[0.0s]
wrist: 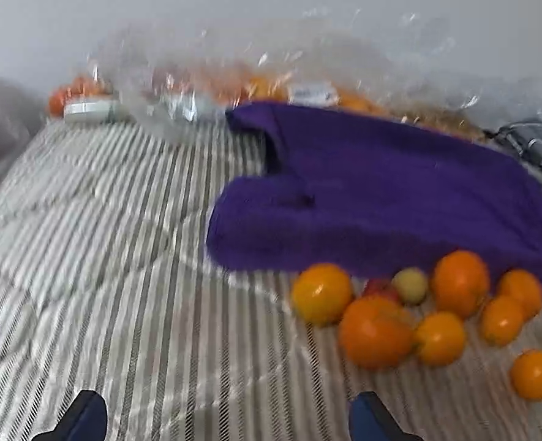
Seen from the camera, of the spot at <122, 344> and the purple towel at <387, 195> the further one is the purple towel at <387, 195>.
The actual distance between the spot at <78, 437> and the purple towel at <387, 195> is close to thirty centimetres.
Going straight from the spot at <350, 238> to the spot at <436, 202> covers fifteen centimetres.
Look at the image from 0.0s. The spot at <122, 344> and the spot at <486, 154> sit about forty-three centimetres from each other.
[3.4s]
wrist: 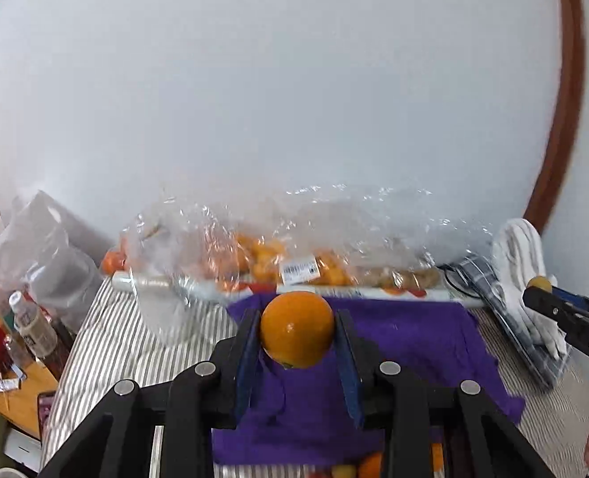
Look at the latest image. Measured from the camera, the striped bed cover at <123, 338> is twenty-eight centimetres away.
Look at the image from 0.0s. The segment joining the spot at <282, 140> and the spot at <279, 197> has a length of fourteen centimetres.
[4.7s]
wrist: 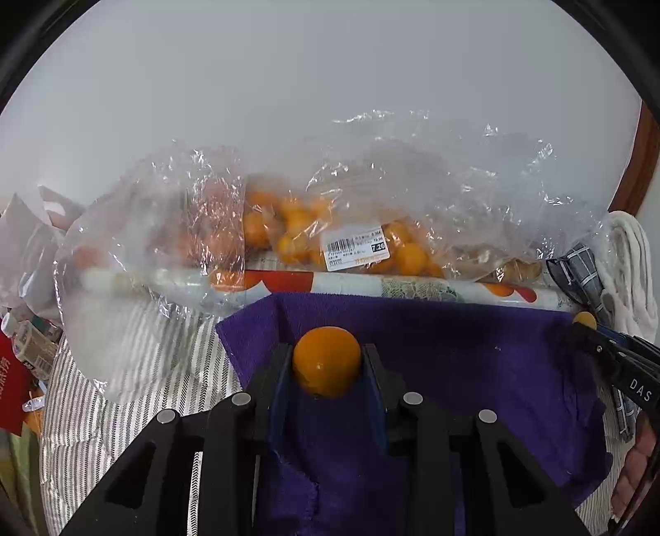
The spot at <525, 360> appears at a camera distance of eighteen centimetres.
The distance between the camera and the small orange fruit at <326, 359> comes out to ten centimetres.
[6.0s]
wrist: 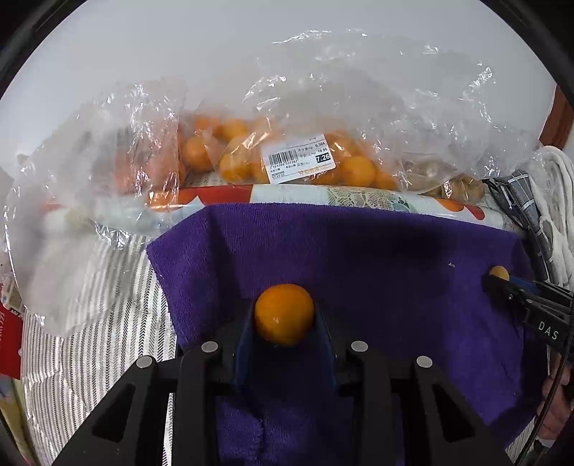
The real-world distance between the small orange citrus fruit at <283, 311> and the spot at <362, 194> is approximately ten centimetres.
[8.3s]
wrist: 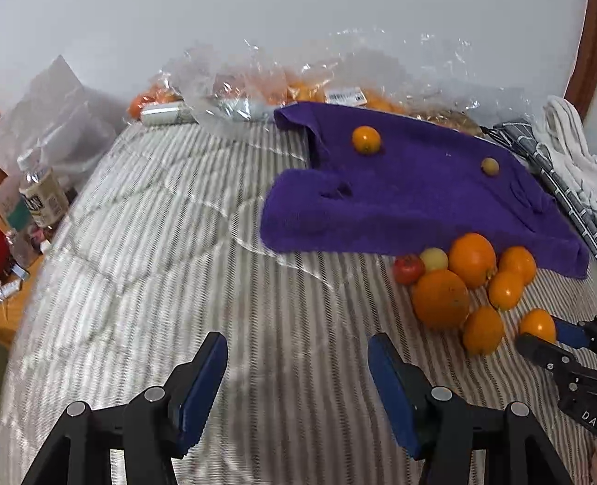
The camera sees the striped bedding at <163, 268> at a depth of eighteen centimetres.
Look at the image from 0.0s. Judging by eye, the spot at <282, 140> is thirty-five centimetres from the camera.
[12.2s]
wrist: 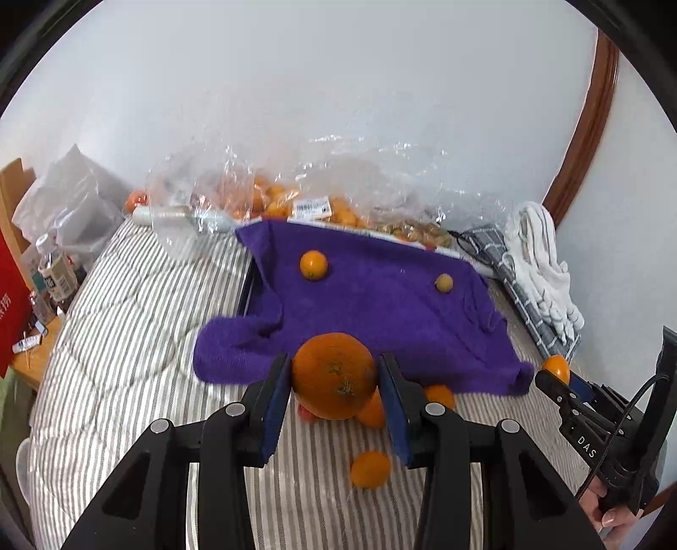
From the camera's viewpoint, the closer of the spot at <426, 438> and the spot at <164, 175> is the spot at <426, 438>.
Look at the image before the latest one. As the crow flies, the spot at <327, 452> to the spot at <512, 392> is fourteen centimetres.
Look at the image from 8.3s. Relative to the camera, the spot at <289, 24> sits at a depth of thirty-six centimetres.
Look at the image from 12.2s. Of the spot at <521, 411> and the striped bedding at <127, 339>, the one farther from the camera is the spot at <521, 411>.
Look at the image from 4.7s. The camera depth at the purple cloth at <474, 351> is eighteen centimetres.
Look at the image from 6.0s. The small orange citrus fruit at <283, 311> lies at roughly ten centimetres from the camera.
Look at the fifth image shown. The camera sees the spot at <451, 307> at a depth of fifteen centimetres.
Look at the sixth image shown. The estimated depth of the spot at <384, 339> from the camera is twenty-eight centimetres.
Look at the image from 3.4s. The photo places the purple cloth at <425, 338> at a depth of thirty-five centimetres.
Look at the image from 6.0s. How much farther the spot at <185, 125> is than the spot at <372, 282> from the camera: three centimetres.
